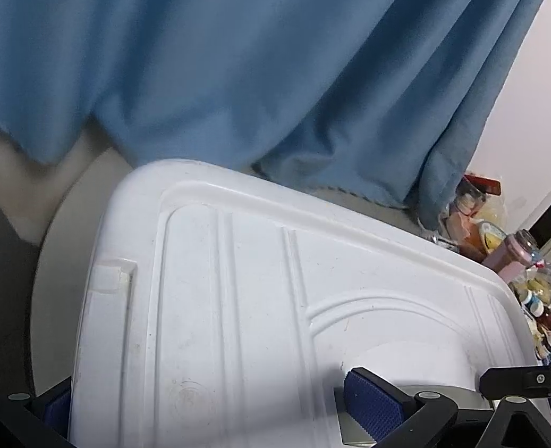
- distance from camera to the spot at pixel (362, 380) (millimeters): 128
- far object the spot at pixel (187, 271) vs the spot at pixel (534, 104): spot at pixel (534, 104)
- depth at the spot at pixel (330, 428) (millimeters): 132
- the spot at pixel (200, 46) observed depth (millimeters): 595
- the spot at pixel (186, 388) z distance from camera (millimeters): 115
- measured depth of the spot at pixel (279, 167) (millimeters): 765
